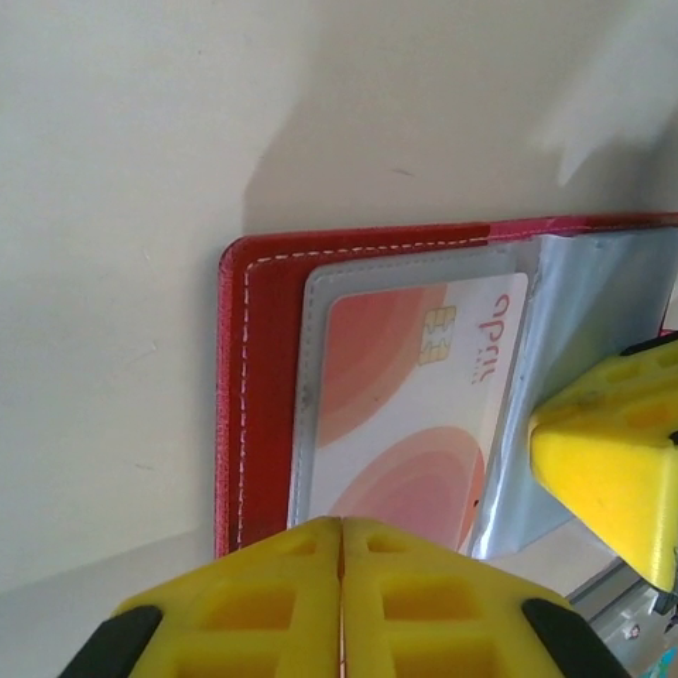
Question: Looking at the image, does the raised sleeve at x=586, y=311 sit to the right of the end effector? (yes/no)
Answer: yes

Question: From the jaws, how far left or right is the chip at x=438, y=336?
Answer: Best guess: 1.9 cm right.

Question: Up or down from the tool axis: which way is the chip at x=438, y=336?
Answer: Go up.

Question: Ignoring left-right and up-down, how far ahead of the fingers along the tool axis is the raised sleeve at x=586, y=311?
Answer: 6.3 cm.

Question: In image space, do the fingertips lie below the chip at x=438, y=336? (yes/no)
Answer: Yes.

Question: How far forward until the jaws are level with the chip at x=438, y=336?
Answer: 2.9 cm along the approach axis.

